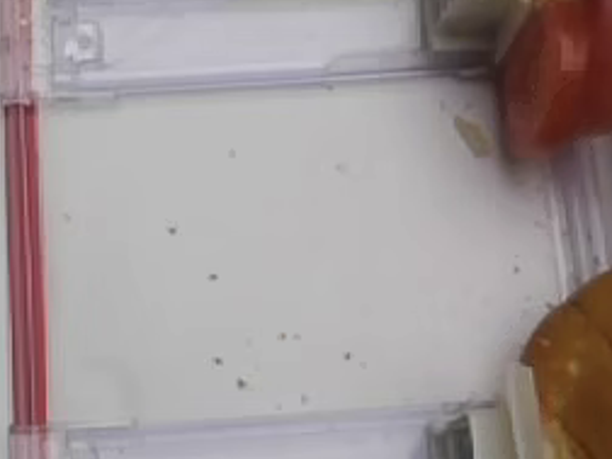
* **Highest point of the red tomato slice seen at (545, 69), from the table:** 5.7 centimetres
